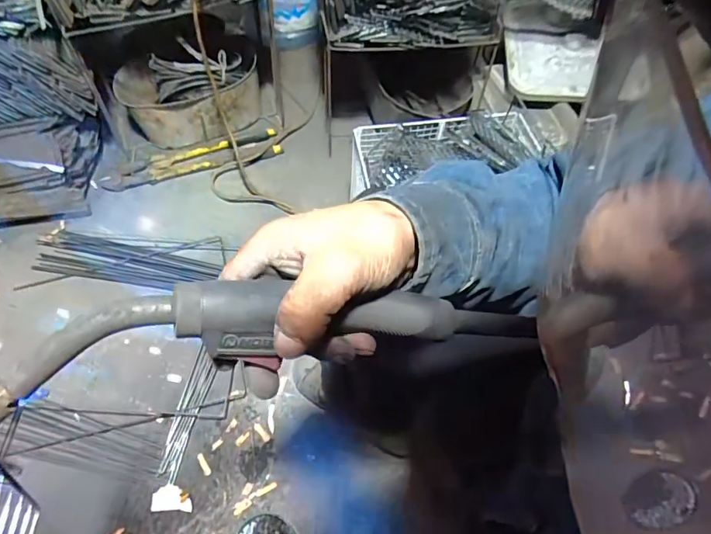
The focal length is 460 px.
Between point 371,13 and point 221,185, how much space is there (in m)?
0.480

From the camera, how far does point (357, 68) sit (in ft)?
3.459

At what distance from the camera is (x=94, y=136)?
1.030 metres

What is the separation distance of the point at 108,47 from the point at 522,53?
0.916 meters

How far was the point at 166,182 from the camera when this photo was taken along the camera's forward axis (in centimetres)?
105.5

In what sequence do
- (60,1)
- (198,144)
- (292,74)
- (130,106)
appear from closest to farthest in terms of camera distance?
(60,1), (130,106), (198,144), (292,74)

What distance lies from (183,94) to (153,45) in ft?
0.423

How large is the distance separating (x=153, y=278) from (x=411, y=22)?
706 millimetres

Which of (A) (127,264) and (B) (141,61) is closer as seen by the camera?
(A) (127,264)

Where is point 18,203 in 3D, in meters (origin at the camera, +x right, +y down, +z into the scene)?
(-0.700, -0.132, 0.907)

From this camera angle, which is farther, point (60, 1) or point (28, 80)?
point (28, 80)

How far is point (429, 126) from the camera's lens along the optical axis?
0.842 meters

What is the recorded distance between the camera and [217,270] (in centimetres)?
94.5

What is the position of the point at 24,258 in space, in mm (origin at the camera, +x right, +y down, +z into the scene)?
(-701, -20, 927)

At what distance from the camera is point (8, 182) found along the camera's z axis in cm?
86.5

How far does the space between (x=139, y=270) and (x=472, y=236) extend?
2.701 feet

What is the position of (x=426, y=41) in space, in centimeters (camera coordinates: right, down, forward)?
(13.2, -42.8, 88.6)

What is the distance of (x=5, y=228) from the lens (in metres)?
0.943

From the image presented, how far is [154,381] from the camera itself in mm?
829

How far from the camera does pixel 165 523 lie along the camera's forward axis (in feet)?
2.307

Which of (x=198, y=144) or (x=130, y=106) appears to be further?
(x=198, y=144)

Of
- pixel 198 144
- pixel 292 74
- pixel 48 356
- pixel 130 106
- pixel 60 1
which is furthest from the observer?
pixel 292 74

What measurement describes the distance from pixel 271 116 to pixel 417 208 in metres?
1.019
